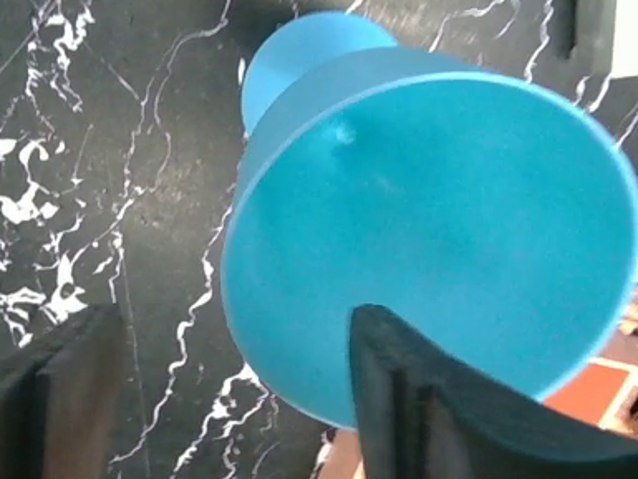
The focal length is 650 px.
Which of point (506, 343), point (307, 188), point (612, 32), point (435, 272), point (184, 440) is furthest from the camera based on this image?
point (184, 440)

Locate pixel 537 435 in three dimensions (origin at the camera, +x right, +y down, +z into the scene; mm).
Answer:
(24, 22, 74)

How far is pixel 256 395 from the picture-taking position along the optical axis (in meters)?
0.34

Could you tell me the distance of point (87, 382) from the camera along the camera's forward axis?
0.378 feet

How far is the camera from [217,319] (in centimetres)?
31.9

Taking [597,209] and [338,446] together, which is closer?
[597,209]

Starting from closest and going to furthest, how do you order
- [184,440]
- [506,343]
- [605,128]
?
[506,343] < [605,128] < [184,440]

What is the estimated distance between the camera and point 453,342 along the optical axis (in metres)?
0.17

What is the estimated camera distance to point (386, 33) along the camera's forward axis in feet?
0.89

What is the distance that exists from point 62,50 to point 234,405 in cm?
19.3

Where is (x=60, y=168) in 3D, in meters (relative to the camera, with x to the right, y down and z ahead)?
(-0.114, -0.031, 0.279)

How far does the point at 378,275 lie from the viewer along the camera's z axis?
19.6cm

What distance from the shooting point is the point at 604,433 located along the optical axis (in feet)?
0.25

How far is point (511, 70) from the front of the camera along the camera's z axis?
286 mm

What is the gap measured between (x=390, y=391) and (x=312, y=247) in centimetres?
9.6

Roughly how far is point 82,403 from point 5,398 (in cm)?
3.0

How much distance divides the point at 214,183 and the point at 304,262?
108 millimetres

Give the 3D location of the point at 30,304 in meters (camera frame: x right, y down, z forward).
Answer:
(-0.139, 0.031, 0.303)

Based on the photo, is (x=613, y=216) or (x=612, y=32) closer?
(x=613, y=216)

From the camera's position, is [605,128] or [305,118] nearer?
[305,118]

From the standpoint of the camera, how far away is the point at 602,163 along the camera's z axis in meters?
0.13

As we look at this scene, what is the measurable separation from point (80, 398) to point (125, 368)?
0.22 meters

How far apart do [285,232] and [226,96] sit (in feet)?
0.33
